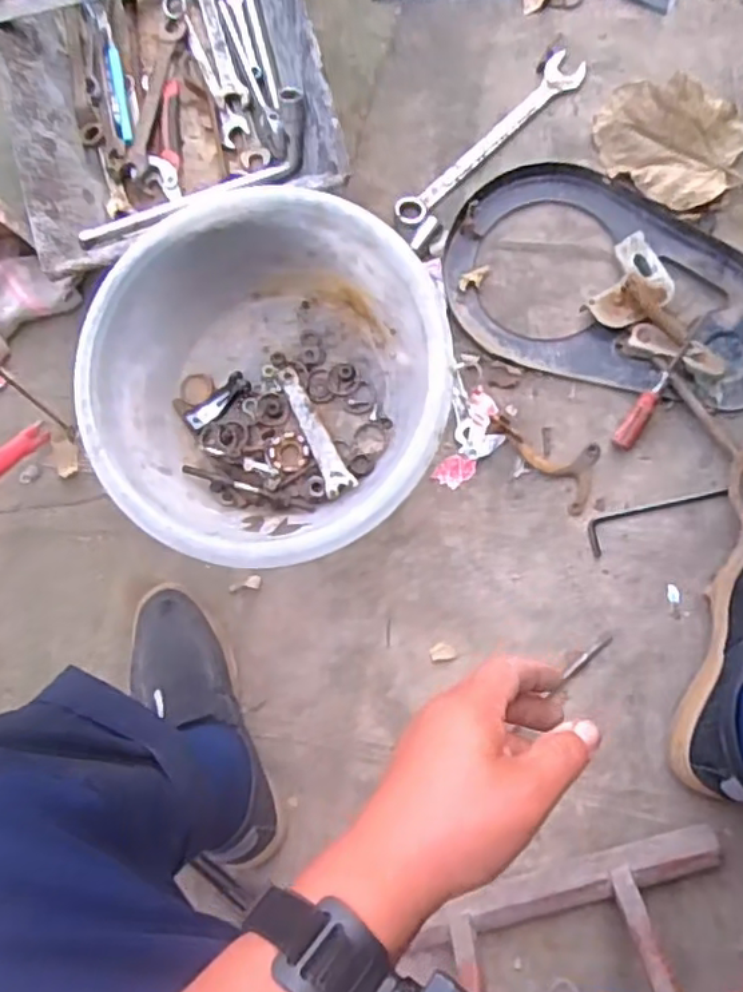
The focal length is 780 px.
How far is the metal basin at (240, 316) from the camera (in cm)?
74.9
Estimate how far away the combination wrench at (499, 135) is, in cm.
80.9
